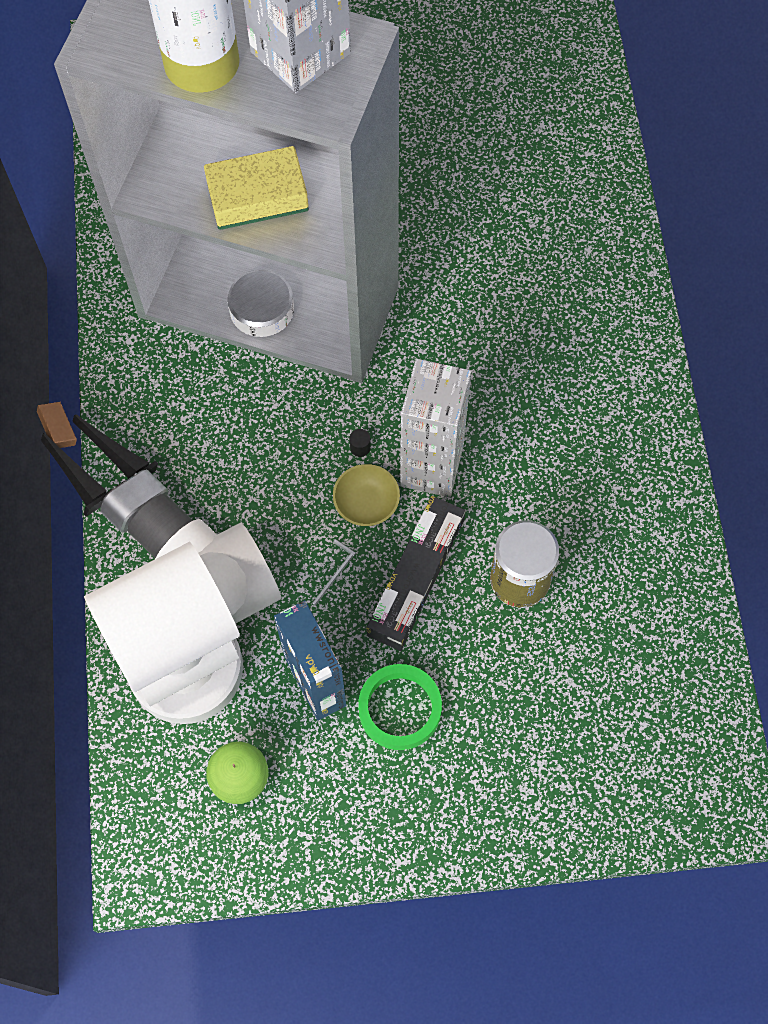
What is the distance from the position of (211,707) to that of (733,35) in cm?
194.2

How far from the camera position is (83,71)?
143.0 centimetres

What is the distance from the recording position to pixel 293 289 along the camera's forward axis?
1.90m

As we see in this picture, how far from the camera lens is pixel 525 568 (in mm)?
1649

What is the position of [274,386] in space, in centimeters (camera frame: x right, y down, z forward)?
(-14.3, -16.3, 186.3)

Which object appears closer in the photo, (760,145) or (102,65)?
(102,65)

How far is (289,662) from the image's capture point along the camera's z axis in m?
1.68

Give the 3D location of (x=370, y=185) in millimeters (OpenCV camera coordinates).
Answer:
(-15, -352, 1543)

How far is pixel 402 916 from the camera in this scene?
2.26m

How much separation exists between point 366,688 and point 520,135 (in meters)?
0.83

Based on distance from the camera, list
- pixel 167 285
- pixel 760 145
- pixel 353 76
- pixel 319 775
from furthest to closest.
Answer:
pixel 760 145, pixel 167 285, pixel 319 775, pixel 353 76

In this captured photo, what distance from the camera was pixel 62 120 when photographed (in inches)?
111.63

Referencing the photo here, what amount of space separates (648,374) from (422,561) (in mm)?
405

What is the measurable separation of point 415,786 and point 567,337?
2.057 ft

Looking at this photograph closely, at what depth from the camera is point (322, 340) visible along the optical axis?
6.145ft

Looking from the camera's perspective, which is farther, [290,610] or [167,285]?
[167,285]

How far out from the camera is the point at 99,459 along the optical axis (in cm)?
182.6
